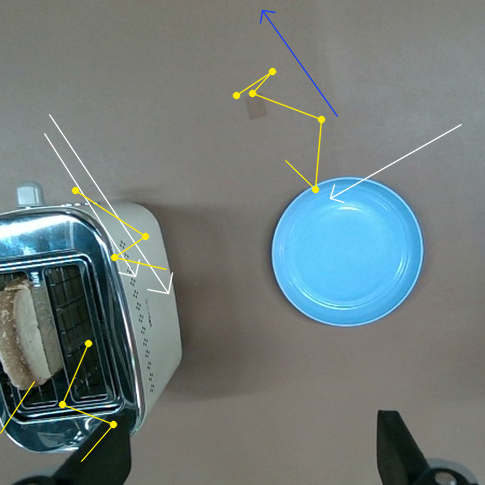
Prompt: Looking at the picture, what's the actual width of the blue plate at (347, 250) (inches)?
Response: 8

